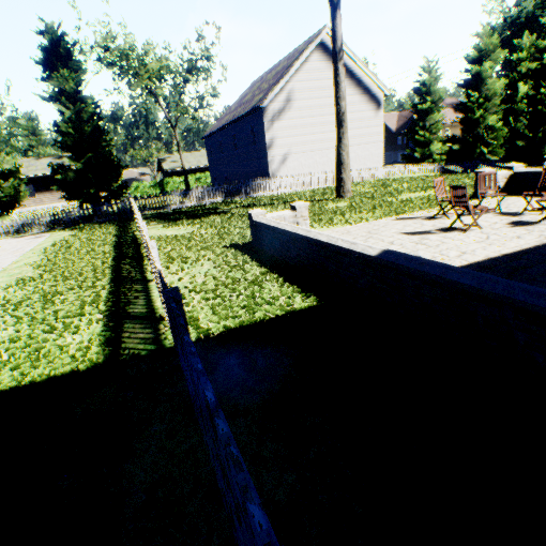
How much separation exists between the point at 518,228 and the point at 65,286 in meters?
11.2

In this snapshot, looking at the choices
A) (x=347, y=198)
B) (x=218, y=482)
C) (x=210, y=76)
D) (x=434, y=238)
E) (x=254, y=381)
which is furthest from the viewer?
(x=210, y=76)

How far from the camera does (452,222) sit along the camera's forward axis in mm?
9336

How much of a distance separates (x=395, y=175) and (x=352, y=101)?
6.51 m

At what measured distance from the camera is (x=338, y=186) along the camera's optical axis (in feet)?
58.8

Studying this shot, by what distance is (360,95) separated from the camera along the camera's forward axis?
27.8m

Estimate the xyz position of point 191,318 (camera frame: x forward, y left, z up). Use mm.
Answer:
(5705, 1402, -783)

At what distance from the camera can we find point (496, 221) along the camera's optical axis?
9648mm

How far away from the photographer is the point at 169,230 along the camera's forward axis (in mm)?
15431

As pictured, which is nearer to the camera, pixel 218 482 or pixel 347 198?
pixel 218 482

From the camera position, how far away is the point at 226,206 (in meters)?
22.1

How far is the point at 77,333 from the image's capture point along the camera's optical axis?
562 cm

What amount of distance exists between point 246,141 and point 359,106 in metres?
9.15

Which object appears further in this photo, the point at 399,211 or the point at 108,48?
the point at 108,48

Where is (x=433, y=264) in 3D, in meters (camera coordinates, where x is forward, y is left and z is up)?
(4.31, -1.93, 0.08)

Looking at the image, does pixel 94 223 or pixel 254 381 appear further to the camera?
pixel 94 223

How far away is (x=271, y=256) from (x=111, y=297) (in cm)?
402

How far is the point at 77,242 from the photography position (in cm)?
1493

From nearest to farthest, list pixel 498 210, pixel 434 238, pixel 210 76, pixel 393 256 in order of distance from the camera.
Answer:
pixel 393 256 < pixel 434 238 < pixel 498 210 < pixel 210 76

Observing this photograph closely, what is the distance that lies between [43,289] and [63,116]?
62.0 feet

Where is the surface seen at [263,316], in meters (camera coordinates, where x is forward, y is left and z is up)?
(5.31, 0.15, -0.69)

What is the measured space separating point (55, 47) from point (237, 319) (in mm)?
25432

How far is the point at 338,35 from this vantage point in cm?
1632
